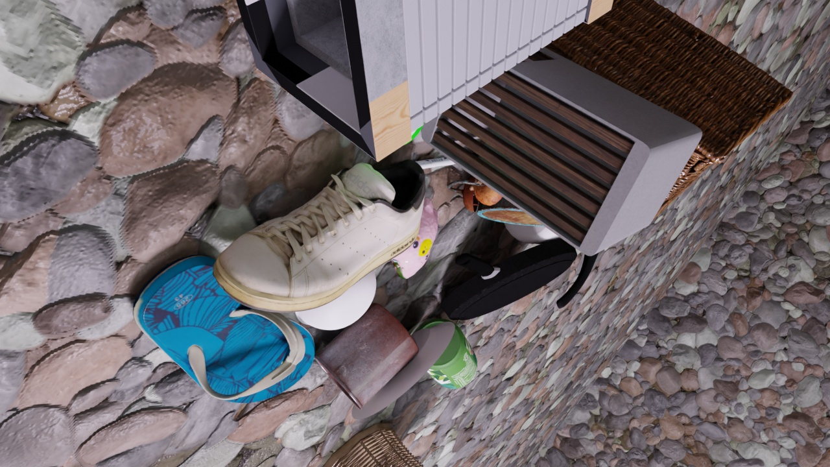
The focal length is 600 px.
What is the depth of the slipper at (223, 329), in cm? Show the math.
Opposite edges: (153, 277), (293, 385)
Physical size across the line of sight: about 17.8 cm
Size in the image = sqrt((293 - 153)^2 + (385 - 277)^2) = 177 px
Distance = focal length * physical size / size in the image = 600 * 17.8 / 177 = 60.3 cm
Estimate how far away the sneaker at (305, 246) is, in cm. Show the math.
Opposite edges: (234, 299), (424, 174)
Physical size across the line of sight: about 21.2 cm
Size in the image = sqrt((424 - 234)^2 + (299 - 174)^2) = 227 px
Distance = focal length * physical size / size in the image = 600 * 21.2 / 227 = 56.0 cm
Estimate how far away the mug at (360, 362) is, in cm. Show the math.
Opposite edges: (335, 383), (401, 323)
Physical size across the line of sight: about 11.5 cm
Size in the image = sqrt((401 - 335)^2 + (383 - 323)^2) = 89 px
Distance = focal length * physical size / size in the image = 600 * 11.5 / 89 = 77.5 cm
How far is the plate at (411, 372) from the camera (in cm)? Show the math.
Opposite edges: (445, 322), (368, 417)
Physical size across the line of sight: about 17.1 cm
Size in the image = sqrt((445 - 368)^2 + (417 - 322)^2) = 122 px
Distance = focal length * physical size / size in the image = 600 * 17.1 / 122 = 84.1 cm
